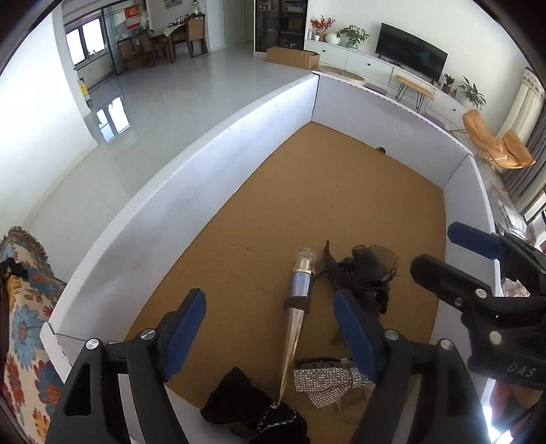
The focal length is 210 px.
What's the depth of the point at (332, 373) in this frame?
It's roughly 0.15 m from the lens.
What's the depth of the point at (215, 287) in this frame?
It's roughly 0.19 m from the lens.
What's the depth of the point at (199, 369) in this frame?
It's roughly 0.15 m from the lens.
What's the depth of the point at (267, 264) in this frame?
It's roughly 0.21 m from the lens.
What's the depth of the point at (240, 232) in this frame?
It's roughly 0.22 m from the lens.
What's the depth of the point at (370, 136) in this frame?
It's roughly 0.31 m from the lens.
